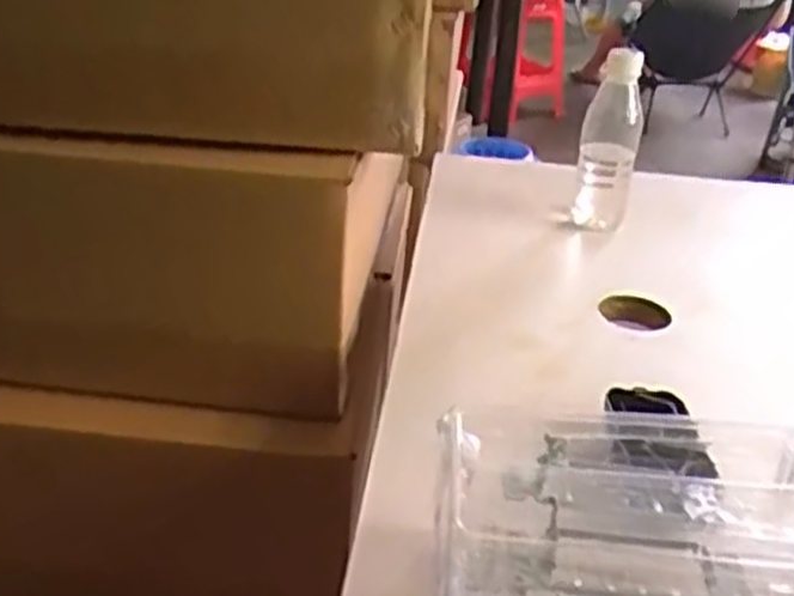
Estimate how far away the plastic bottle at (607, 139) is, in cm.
85.6
